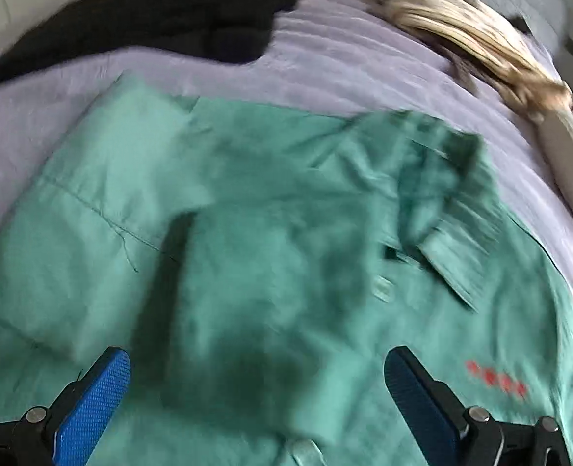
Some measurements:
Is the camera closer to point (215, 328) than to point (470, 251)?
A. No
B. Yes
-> B.
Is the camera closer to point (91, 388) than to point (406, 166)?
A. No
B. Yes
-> B.
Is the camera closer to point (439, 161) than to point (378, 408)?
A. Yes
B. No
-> B.
